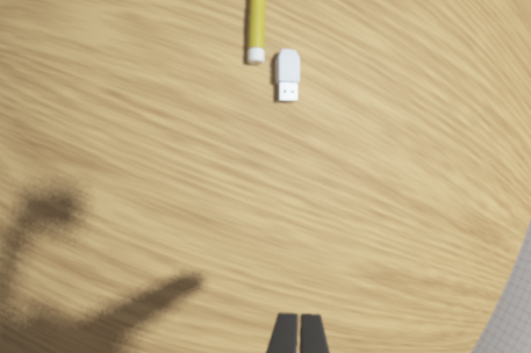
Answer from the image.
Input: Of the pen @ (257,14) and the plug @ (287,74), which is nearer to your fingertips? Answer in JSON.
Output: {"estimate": "plug"}
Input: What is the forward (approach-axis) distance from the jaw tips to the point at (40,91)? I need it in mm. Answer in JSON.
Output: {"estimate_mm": 61}
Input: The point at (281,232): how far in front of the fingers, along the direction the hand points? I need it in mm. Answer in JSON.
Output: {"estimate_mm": 101}
